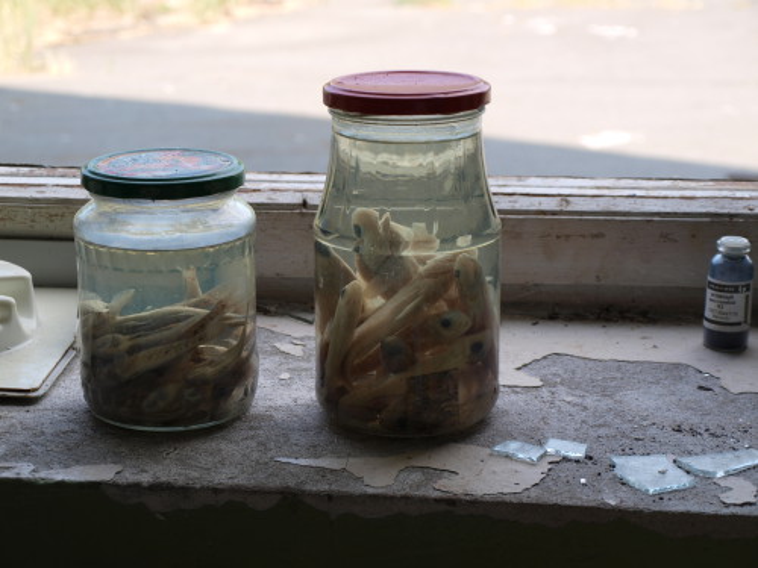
**Question:** Depth to the green metal lid near <162, 174>, please. Answer in centimeters. Round it. Answer in a sentence.
**Answer:** I'd estimate 84 centimeters.

**Question:** Depth to the point at <140, 196>, please. Answer in centimeters. Round it. Answer in a sentence.
**Answer:** I'd estimate 83 centimeters.

**Question:** Depth to the large glass jar near <407, 256>, please. Answer in centimeters. Round it. Answer in a sentence.
**Answer:** I'd estimate 84 centimeters.

**Question:** Depth to the small dark bottle near <728, 296>, please. Answer in centimeters. Round it. Answer in a sentence.
**Answer:** I'd estimate 98 centimeters.

**Question:** Depth to the point at <217, 38>, please. Answer in centimeters. Round it. Answer in a sentence.
**Answer:** I'd estimate 123 centimeters.

**Question:** Depth to the screw-top jar lid near <407, 93>, please. Answer in centimeters. Round it. Answer in a sentence.
**Answer:** I'd estimate 82 centimeters.

**Question:** Estimate how far the small dark bottle near <728, 296> lies from the large glass jar near <407, 256> in the physical scene. Answer in centimeters. Round it. Tell me briefly.
**Answer:** About 24 centimeters.

**Question:** Is the separation between the point at <75, 418> and the camera under 200 centimeters? Reply YES or NO.
**Answer:** YES.

